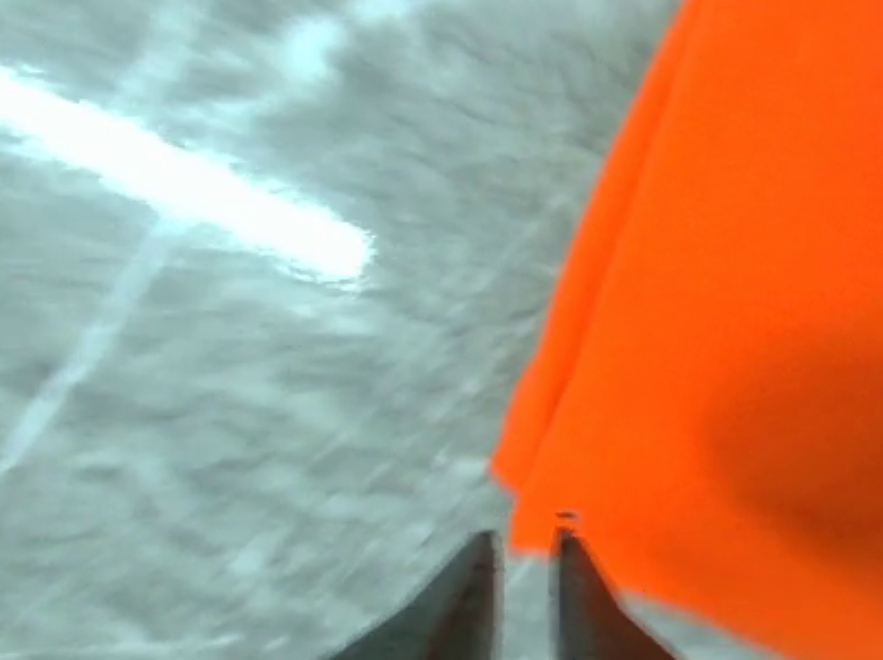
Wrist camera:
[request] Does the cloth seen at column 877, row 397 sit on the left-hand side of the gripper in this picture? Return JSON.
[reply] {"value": false}
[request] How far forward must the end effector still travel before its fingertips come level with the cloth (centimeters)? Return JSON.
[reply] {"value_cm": 3.8}
